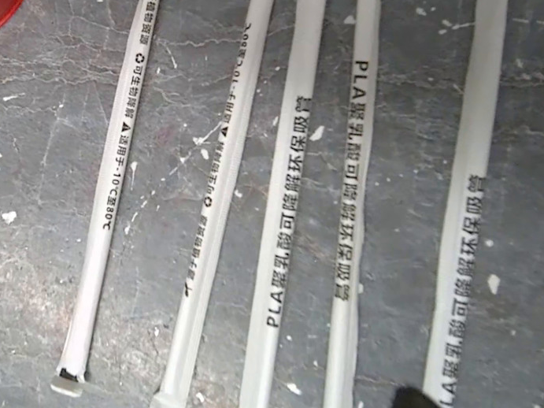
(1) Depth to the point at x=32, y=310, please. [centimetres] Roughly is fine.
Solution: 24
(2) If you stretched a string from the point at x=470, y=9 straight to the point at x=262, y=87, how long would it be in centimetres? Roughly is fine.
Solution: 8
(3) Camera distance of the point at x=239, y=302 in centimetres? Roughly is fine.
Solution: 24
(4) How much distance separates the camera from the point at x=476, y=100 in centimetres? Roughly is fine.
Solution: 23
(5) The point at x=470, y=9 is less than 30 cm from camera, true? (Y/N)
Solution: Y
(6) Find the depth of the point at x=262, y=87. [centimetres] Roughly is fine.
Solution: 22
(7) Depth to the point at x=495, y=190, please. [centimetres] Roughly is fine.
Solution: 24
